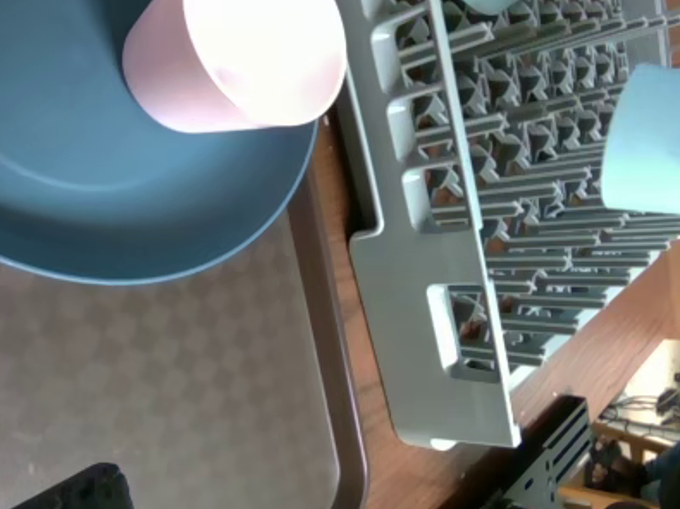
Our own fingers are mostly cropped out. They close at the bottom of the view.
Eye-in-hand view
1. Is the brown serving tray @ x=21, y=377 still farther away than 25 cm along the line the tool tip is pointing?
no
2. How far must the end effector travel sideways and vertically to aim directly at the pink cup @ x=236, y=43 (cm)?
left 5.9 cm / up 6.4 cm
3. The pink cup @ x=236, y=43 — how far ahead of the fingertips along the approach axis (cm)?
16.1 cm
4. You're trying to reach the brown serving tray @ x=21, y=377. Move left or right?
left
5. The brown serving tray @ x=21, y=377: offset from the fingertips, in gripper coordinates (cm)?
left 15.8 cm / down 6.5 cm / forward 12.6 cm
